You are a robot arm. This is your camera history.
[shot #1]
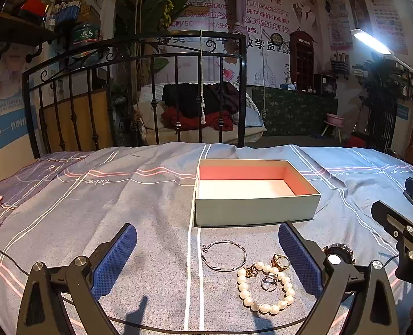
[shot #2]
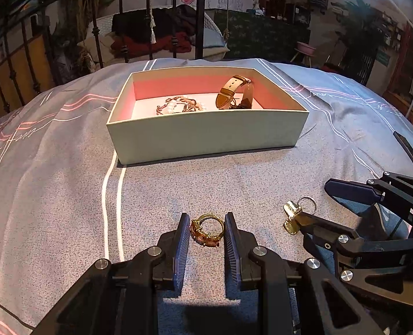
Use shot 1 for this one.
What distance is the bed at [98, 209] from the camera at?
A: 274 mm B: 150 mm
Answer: A
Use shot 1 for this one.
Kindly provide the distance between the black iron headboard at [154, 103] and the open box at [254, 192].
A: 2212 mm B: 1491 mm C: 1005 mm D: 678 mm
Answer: D
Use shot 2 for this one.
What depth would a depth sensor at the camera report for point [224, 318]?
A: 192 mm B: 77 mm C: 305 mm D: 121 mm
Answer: B
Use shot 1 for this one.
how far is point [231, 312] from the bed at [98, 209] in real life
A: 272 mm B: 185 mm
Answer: A
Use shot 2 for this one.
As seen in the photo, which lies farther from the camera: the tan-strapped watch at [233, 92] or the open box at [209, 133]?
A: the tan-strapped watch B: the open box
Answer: A
